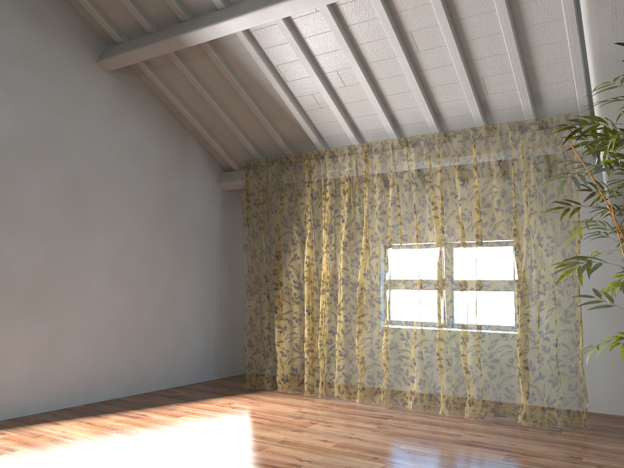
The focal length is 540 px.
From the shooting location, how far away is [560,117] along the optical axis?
36.5 feet

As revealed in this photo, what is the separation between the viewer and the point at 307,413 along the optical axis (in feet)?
15.6

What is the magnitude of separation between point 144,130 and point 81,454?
340cm

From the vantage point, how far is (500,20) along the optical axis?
4.00 metres

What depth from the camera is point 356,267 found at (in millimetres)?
14664

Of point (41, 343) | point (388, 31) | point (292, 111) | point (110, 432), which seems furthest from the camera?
point (292, 111)

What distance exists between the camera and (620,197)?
4571mm

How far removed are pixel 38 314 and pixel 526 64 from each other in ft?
15.0

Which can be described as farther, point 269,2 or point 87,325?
point 87,325

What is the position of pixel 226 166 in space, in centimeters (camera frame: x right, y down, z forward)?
(-106, -85, 674)

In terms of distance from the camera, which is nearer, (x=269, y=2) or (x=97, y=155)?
(x=269, y=2)

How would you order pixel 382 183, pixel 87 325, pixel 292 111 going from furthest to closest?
pixel 382 183 > pixel 292 111 > pixel 87 325

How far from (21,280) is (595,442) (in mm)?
4681

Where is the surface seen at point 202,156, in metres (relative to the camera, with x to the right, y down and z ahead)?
(-1.32, -0.92, 6.46)

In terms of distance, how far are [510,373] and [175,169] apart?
28.5ft

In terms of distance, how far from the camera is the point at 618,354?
4.89 meters

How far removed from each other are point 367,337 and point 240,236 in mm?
7826

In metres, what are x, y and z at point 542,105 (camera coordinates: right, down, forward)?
(1.99, -1.11, 4.67)

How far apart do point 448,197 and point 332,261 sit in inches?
149

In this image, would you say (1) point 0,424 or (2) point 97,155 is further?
(2) point 97,155

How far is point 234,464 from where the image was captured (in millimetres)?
3333

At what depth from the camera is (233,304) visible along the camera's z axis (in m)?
6.83

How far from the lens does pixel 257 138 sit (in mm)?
6081
